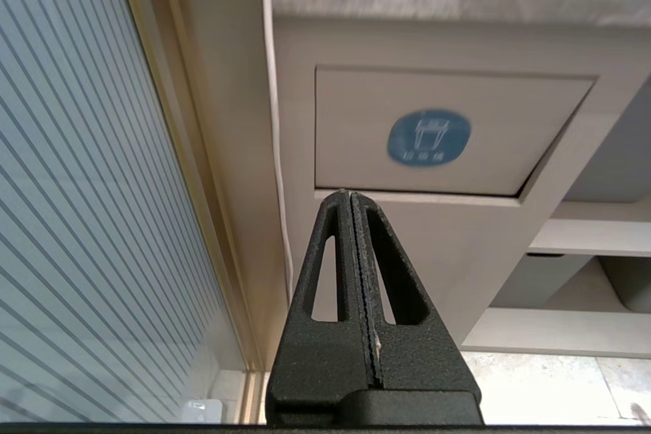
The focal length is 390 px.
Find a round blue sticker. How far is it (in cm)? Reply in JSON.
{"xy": [431, 131], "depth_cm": 47.1}
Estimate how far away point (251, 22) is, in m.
0.323
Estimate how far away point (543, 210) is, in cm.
54.1
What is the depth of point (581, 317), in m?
0.957
